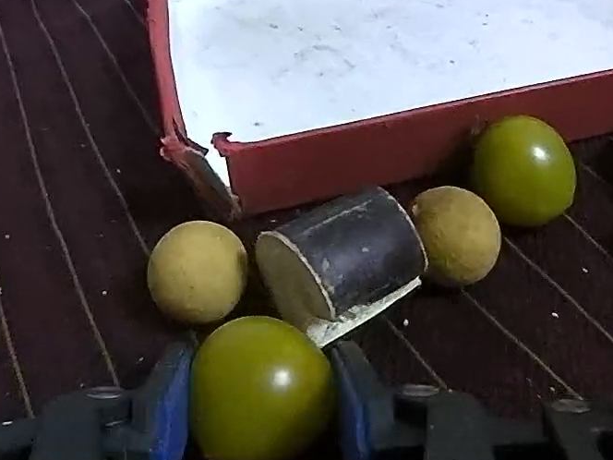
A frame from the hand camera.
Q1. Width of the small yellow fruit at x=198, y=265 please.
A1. 27 mm

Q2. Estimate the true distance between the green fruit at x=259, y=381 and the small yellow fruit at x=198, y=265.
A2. 55 mm

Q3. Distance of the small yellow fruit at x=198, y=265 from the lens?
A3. 179 mm

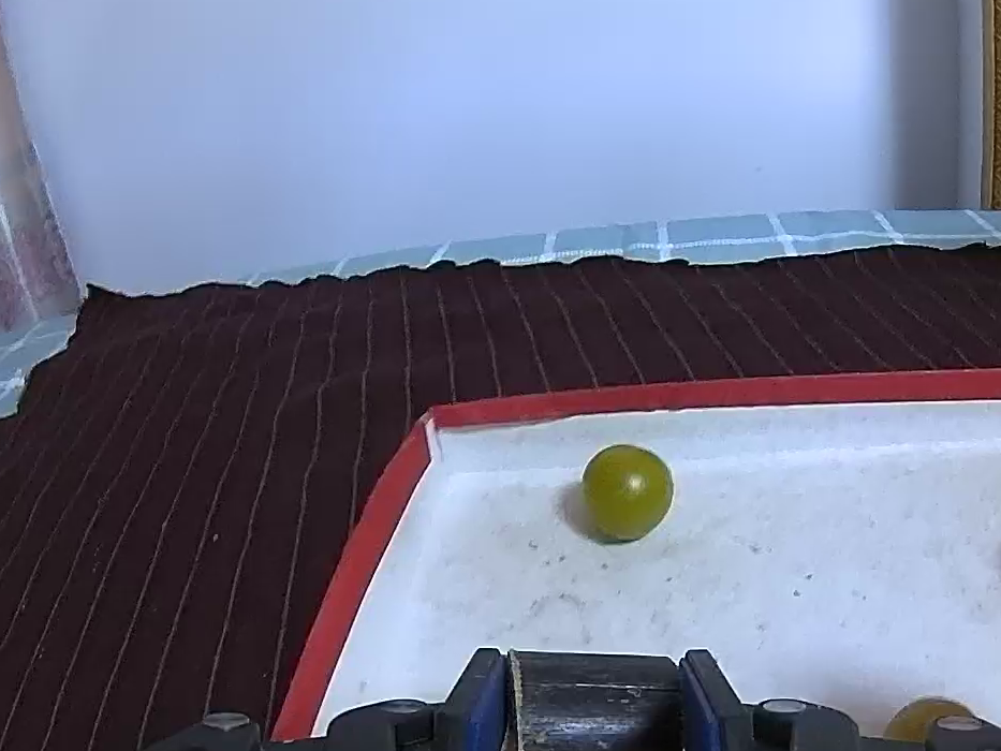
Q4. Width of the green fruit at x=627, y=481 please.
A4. 32 mm

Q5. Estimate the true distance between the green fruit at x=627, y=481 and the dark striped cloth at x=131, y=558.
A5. 228 mm

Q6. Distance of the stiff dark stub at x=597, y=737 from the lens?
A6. 132 mm

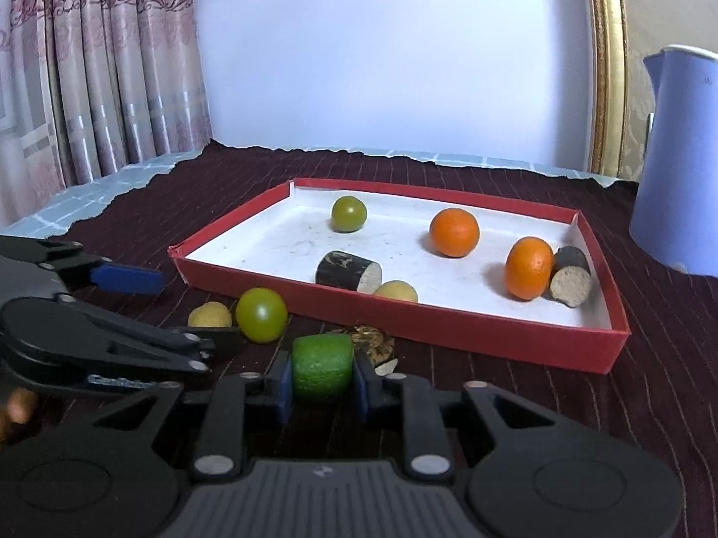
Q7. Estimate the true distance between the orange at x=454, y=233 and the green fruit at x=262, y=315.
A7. 162 mm

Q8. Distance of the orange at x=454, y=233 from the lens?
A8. 276 mm

